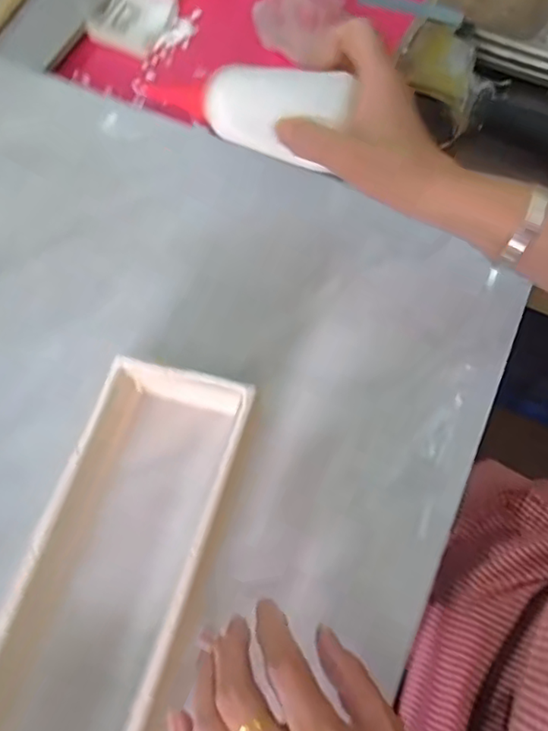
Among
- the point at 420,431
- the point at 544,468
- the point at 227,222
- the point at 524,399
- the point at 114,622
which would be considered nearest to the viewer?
the point at 114,622

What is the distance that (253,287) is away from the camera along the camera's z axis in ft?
1.550

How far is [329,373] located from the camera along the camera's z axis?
0.454 meters

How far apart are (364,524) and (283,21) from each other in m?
0.495

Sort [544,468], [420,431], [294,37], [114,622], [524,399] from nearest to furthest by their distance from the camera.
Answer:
[114,622], [420,431], [294,37], [544,468], [524,399]

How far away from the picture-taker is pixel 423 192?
0.366 metres

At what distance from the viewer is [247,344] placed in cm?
45.6

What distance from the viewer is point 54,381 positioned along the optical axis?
0.468m

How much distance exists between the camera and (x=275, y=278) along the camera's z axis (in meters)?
0.474

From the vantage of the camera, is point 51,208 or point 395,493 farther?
point 51,208

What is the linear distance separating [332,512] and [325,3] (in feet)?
1.619

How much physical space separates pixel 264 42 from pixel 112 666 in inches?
22.38

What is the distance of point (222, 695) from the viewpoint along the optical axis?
0.998ft

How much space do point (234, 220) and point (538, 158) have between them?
27.8 cm

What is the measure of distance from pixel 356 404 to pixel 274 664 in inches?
7.76

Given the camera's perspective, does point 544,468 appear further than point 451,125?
Yes

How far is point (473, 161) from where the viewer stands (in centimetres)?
51.7

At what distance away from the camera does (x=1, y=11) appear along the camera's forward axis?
0.604 m

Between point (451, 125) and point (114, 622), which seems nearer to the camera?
point (114, 622)

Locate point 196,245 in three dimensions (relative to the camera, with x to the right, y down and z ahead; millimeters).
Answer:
(-64, -101, 494)

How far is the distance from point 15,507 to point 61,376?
0.321 feet

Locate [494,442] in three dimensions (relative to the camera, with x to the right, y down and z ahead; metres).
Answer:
(0.355, 0.123, 0.926)

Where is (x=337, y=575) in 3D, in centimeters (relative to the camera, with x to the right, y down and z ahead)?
(4.4, 14.1, 40.9)
